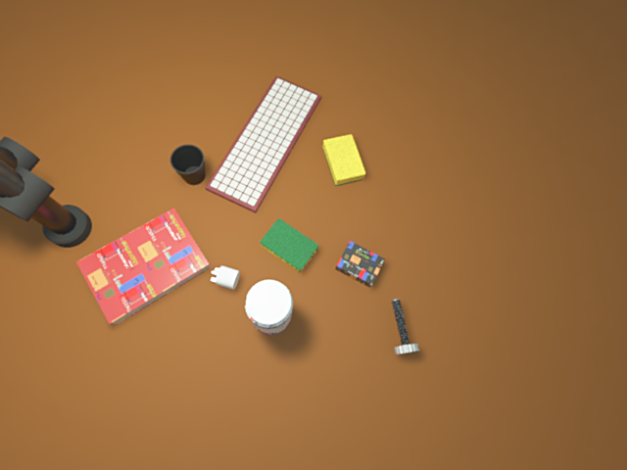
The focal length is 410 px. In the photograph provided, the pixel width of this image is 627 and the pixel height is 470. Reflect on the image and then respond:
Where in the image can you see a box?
(360, 263)

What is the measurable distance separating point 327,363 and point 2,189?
2.169ft

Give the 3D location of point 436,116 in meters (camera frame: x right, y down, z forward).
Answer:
(0.318, -0.308, 1.069)

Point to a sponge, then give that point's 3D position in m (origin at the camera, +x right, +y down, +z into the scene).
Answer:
(343,160), at (0.070, -0.176, 0.969)

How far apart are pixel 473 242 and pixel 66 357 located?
902 millimetres

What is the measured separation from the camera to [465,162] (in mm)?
1030

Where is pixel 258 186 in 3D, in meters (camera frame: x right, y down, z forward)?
(-0.127, -0.112, 0.950)

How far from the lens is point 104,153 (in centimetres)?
96.9

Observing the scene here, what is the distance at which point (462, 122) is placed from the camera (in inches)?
42.03

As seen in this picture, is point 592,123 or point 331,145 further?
point 592,123

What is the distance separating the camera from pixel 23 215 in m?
0.71

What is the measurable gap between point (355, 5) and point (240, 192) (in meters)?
0.67

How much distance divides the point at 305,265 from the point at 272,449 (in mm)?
366

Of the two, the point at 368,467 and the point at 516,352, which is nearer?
the point at 368,467

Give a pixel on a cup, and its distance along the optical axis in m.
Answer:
(189, 163), 0.956 m

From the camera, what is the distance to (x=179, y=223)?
89.5cm

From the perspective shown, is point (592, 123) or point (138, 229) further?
point (592, 123)

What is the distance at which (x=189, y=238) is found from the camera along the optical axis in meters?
0.89

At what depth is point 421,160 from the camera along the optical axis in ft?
3.35

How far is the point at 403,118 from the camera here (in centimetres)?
105.9
